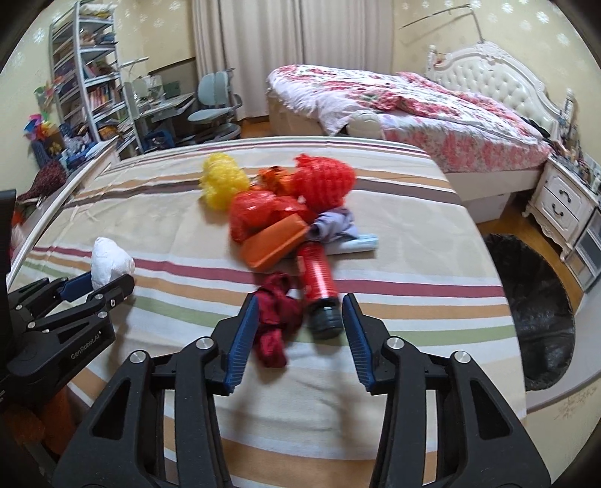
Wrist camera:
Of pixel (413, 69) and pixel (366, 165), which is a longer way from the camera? Pixel (413, 69) is further away.
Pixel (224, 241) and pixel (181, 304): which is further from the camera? My answer is pixel (224, 241).
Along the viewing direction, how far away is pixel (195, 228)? Close to 0.224 meters.
